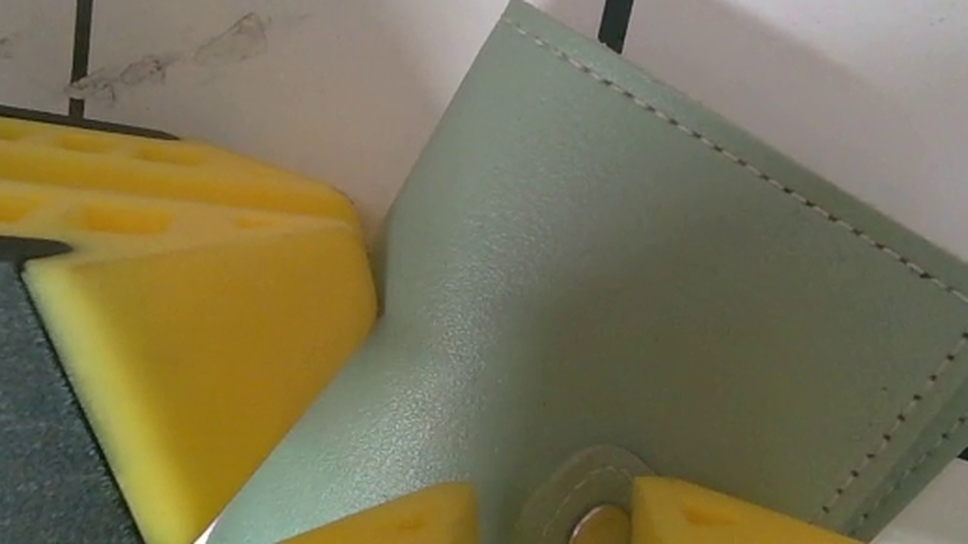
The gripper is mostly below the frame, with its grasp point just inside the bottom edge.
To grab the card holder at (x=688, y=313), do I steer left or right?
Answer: right
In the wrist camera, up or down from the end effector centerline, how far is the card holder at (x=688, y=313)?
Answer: 1.0in up
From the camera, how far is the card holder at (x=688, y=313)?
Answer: about 3.5in
